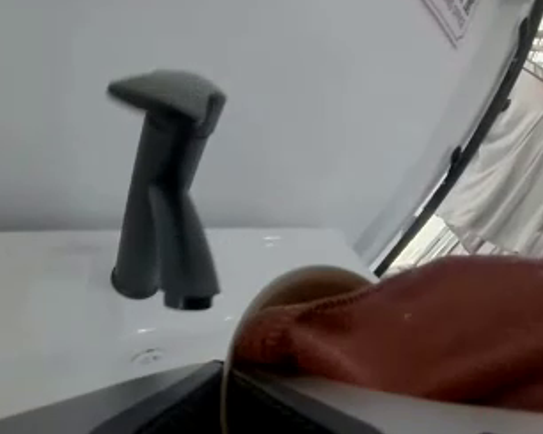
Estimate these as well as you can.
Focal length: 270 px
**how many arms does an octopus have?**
an octopus has eight arms.

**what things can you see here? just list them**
a faucet, a white sink, reddish-brown material, some pale fabric

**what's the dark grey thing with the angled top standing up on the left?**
it looks like a faucet.

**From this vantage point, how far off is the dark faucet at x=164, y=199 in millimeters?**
I'd estimate 141 mm.

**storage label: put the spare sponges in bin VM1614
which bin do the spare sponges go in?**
bin VM1614

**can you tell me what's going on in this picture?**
it's a tilted close-up of a white sink with a dark grey faucet, with something reddish-brown and soft-looking in front and pale fabric off to the right.

